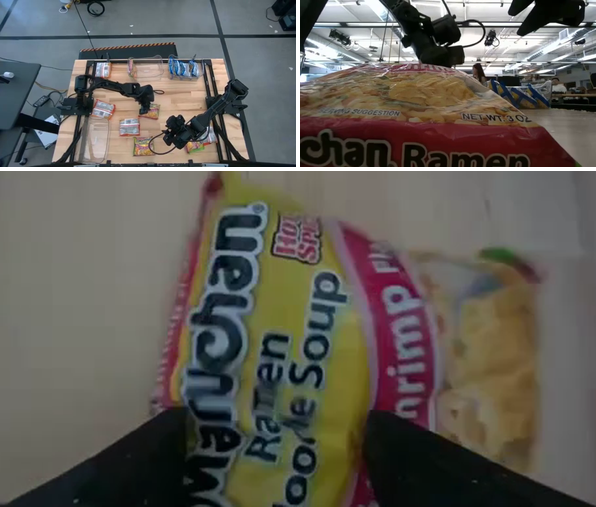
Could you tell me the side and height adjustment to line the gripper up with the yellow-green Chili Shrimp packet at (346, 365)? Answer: 0.014 meters right, 0.019 meters up.
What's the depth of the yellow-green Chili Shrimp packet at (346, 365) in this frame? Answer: 0.101 meters.
